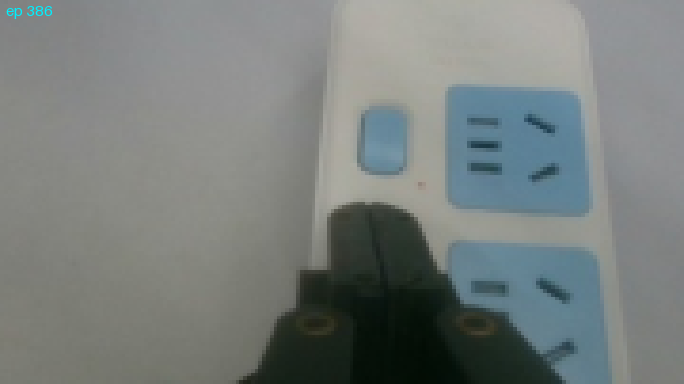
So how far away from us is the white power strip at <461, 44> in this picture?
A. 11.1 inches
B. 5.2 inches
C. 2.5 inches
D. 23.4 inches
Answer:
B
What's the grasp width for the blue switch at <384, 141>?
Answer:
0.4 inches
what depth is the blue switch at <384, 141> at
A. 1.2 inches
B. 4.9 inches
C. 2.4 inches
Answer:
B
